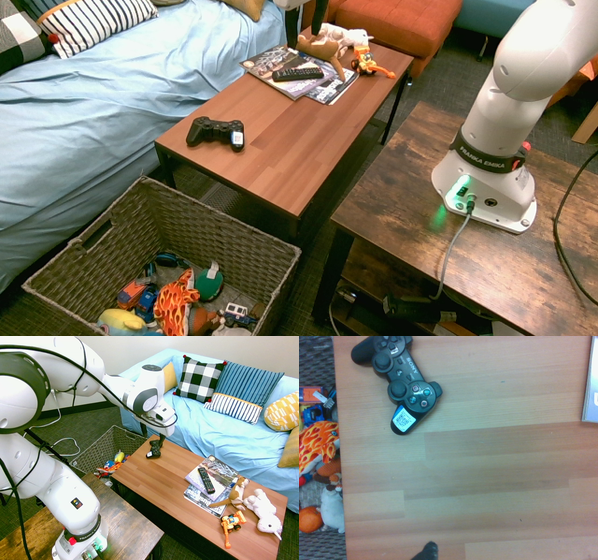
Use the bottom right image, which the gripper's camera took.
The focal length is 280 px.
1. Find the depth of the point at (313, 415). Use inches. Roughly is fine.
I'd estimate 33 inches.
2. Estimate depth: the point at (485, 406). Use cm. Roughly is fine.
Depth: 44 centimetres.
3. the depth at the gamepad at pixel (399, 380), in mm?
That's 397 millimetres.
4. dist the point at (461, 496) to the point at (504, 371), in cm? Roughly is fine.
About 21 centimetres apart.
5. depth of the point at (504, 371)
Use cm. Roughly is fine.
Depth: 44 centimetres.
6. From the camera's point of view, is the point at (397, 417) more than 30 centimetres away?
yes
